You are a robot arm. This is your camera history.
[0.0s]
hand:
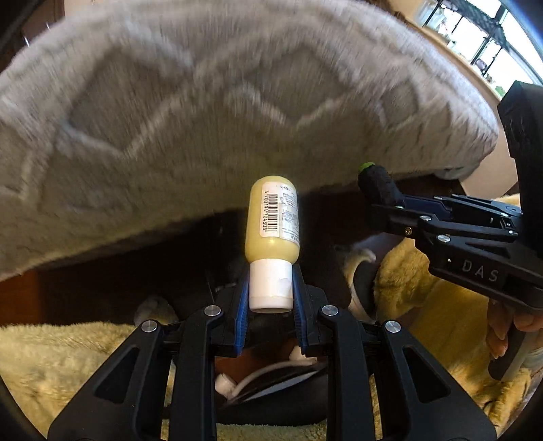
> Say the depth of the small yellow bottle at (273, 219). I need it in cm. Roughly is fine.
10 cm.
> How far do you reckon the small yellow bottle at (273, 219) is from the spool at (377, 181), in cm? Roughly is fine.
9 cm.
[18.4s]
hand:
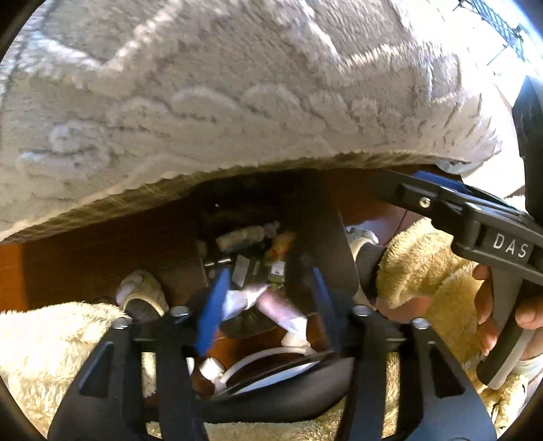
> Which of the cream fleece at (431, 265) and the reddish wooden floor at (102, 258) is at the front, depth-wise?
The cream fleece.
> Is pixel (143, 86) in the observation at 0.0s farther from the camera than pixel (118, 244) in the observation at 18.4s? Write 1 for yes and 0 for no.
0
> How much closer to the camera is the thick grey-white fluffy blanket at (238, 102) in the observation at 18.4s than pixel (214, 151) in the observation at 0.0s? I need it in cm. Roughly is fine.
3 cm.
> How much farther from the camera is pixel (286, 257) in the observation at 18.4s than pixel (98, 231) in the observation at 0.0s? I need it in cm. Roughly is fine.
29 cm.
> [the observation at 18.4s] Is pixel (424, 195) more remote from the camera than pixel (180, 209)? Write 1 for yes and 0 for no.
0
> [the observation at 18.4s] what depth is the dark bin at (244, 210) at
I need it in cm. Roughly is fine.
42 cm.
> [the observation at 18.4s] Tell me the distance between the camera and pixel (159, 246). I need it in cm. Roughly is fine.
36 cm.
